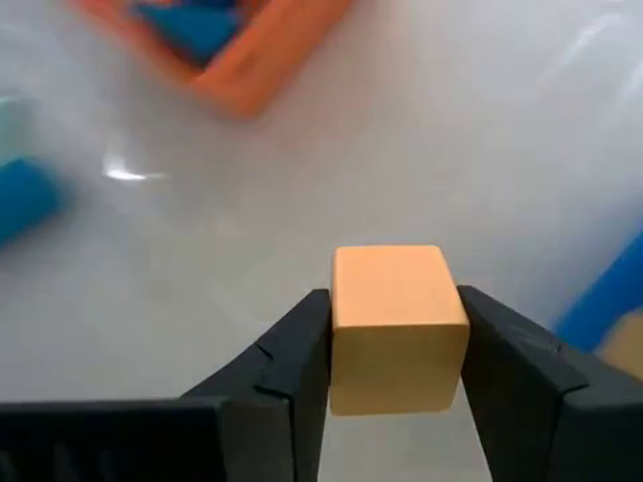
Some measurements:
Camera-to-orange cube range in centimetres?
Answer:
9
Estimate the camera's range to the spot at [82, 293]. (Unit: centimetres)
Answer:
24
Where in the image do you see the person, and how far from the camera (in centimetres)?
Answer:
Can't see any person.
